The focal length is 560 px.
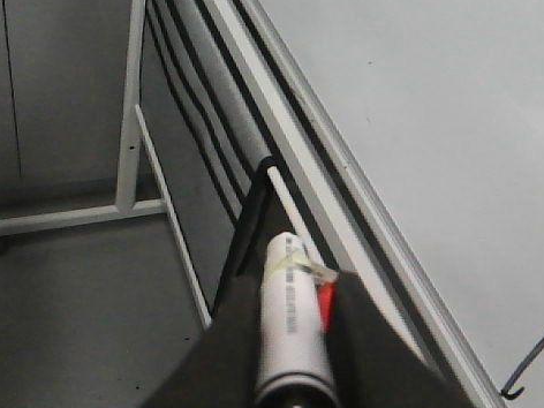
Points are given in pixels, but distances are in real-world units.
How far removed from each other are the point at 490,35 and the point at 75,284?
41.71 inches

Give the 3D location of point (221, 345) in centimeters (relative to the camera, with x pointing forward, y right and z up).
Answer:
(8.8, -0.8, -2.1)

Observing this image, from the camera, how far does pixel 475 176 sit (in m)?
0.29

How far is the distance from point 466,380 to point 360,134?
0.16 metres

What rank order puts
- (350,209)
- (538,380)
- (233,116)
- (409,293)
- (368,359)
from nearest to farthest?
(368,359)
(538,380)
(409,293)
(350,209)
(233,116)

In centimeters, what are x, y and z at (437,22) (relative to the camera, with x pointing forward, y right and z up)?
(29.6, 8.9, 9.8)

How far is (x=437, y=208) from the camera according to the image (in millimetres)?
322

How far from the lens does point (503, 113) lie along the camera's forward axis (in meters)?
0.27

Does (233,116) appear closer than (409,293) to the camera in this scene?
No

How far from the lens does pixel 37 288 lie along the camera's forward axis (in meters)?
1.14

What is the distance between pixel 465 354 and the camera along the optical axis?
1.058 feet

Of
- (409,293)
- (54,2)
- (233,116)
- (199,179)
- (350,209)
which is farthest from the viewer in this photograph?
(54,2)

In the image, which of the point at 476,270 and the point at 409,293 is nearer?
the point at 476,270

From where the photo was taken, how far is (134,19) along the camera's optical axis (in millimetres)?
844

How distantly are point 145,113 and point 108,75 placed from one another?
14.4 centimetres

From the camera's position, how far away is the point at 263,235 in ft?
1.90

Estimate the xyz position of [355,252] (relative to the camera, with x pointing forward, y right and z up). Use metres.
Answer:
(0.402, 0.060, -0.035)

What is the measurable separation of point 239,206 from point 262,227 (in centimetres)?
3.2

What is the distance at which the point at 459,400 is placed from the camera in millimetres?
73

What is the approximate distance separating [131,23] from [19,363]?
62.9 cm

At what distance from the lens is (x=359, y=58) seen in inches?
14.40

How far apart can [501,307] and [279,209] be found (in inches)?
10.42
